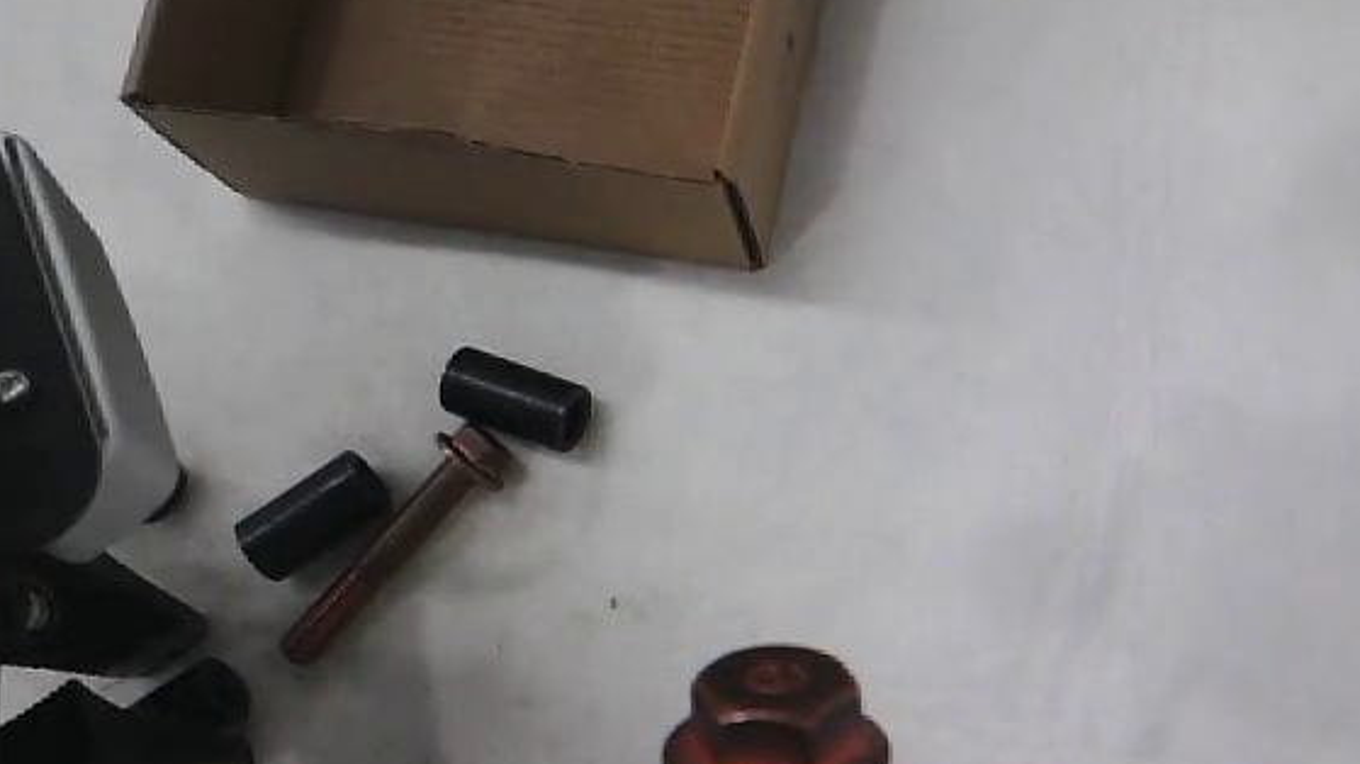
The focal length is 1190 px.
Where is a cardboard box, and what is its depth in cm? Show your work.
Location: (444, 181)
Edges: (137, 35), (795, 129)
Span in pixels = sqrt((795 - 137)**2 + (129 - 35)**2) = 665 px
Actual span ~ 15.2 cm
Distance from the camera = focal length * actual span / span in pixels = 1190 * 15.2 / 665 = 27.2 cm
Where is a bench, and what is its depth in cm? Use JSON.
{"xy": [1195, 470], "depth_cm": 28.0}
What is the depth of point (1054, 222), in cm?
29.3
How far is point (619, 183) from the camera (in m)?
0.27
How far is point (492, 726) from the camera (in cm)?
28.8
